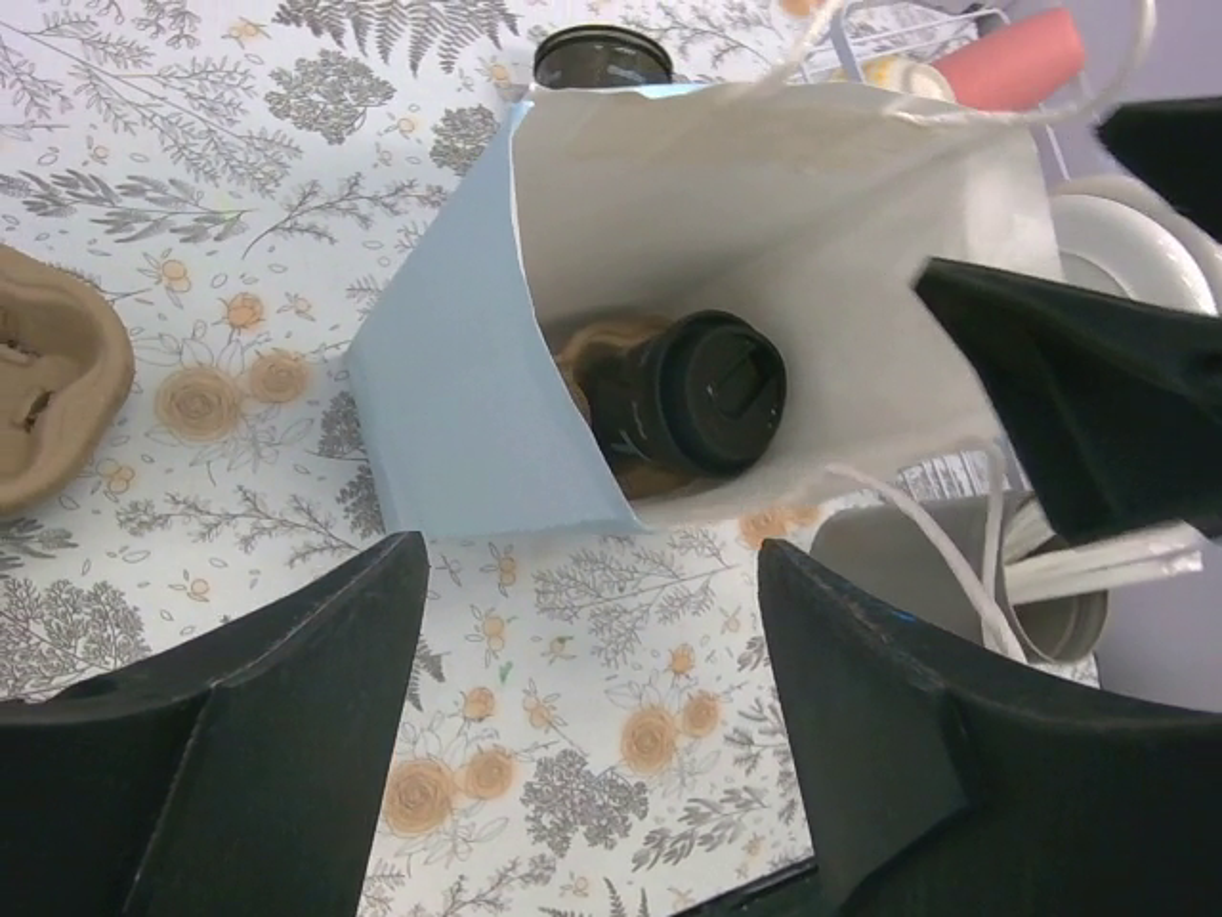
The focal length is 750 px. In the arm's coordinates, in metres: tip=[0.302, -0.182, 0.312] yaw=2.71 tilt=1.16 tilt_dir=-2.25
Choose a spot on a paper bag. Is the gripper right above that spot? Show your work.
Paper bag: pixel (621, 190)
Going straight down, the gripper lands at: (329, 599)
Error right in the picture ≈ 0.058 m
Error up in the picture ≈ 0.146 m
Picture right, in the arm's axes = (cos(yaw), sin(yaw)) = (cos(2.71), sin(2.71)) = (-0.908, 0.418)
Picture up, in the arm's axes = (-sin(yaw), cos(yaw)) = (-0.418, -0.908)
Move = error right * picture right + error up * picture up = 0.058 * (-0.908, 0.418) + 0.146 * (-0.418, -0.908) = (-0.114, -0.108) m
Goal = tip + move = (0.302, -0.182) + (-0.114, -0.108) = (0.188, -0.290) m
Distance to move = sqrt((-0.114)^2 + (-0.108)^2) = 0.157 m
Lined up (within 0.02 m)? 0.157 >= 0.02, so no
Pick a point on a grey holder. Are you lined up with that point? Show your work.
Grey holder: pixel (871, 545)
Going straight down, the gripper lands at: (329, 599)
Error right in the picture ≈ 0.342 m
Error up in the picture ≈ 0.041 m
Picture right, in the arm's axes = (cos(yaw), sin(yaw)) = (cos(2.71), sin(2.71)) = (-0.908, 0.418)
Picture up, in the arm's axes = (-sin(yaw), cos(yaw)) = (-0.418, -0.908)
Move = error right * picture right + error up * picture up = 0.342 * (-0.908, 0.418) + 0.041 * (-0.418, -0.908) = (-0.328, 0.106) m
Goal = tip + move = (0.302, -0.182) + (-0.328, 0.106) = (-0.026, -0.076) m
Distance to move = sqrt((-0.328)^2 + 0.106^2) = 0.345 m
Lined up (within 0.02 m)? 0.345 >= 0.02, so no
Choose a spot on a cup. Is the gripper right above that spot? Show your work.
Cup: pixel (690, 402)
Going straight down, the gripper lands at: (329, 599)
Error right in the picture ≈ 0.139 m
Error up in the picture ≈ 0.094 m
Picture right, in the arm's axes = (cos(yaw), sin(yaw)) = (cos(2.71), sin(2.71)) = (-0.908, 0.418)
Picture up, in the arm's axes = (-sin(yaw), cos(yaw)) = (-0.418, -0.908)
Move = error right * picture right + error up * picture up = 0.139 * (-0.908, 0.418) + 0.094 * (-0.418, -0.908) = (-0.166, -0.027) m
Goal = tip + move = (0.302, -0.182) + (-0.166, -0.027) = (0.136, -0.209) m
Distance to move = sqrt((-0.166)^2 + (-0.027)^2) = 0.168 m
Lined up (within 0.02 m)? 0.168 >= 0.02, so no
